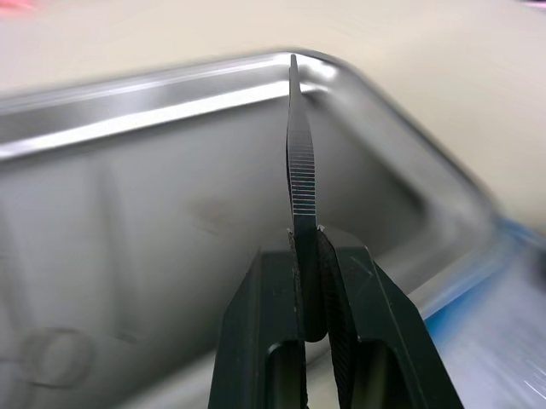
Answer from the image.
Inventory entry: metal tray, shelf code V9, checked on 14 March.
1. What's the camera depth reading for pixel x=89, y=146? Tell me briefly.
Pixel x=89, y=146 has a depth from the camera of 21.9 centimeters.
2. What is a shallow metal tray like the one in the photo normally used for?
It is used to hold and carry small items or tools.
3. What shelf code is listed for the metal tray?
V9
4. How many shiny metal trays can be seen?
One
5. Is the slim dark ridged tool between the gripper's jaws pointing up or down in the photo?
Pointing up
